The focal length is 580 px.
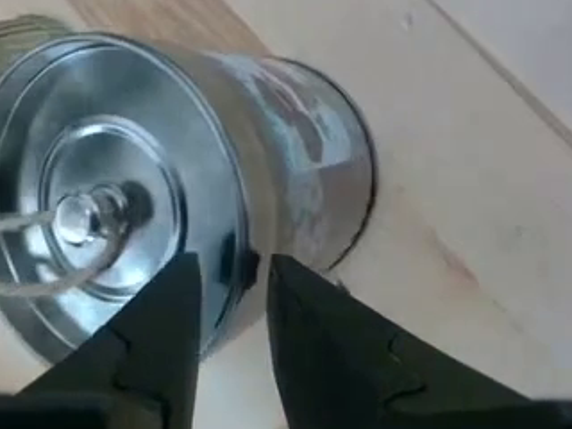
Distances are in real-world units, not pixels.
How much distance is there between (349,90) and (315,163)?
5.0cm

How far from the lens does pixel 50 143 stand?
11.8 cm

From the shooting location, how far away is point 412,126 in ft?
0.564

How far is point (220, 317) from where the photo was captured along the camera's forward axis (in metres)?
0.107

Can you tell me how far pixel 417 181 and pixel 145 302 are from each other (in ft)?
0.364

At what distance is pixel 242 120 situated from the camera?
11.0 cm

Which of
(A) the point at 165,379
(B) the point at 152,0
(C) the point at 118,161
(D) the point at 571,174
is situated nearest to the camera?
(A) the point at 165,379

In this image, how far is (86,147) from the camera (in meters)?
0.115

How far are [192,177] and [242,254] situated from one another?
0.017 m

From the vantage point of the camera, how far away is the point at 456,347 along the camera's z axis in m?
0.177

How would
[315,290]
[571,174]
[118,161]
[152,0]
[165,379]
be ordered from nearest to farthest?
[165,379] → [315,290] → [118,161] → [571,174] → [152,0]

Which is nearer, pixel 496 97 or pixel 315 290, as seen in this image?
pixel 315 290

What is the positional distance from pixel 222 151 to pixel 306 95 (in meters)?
0.052

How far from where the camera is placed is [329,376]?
0.075 metres

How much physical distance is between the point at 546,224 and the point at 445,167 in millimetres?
28

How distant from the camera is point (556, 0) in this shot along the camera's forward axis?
154mm

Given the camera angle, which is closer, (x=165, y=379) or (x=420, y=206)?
(x=165, y=379)

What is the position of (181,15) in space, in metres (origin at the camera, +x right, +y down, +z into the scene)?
(-0.036, -0.069, 0.193)

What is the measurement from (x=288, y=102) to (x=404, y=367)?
0.261ft

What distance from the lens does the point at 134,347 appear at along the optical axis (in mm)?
67

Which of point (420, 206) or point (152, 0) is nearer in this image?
point (420, 206)

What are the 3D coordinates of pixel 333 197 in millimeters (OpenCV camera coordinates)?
(11, -4, 146)

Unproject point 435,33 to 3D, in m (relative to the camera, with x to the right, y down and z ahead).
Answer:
(0.040, -0.050, 0.166)
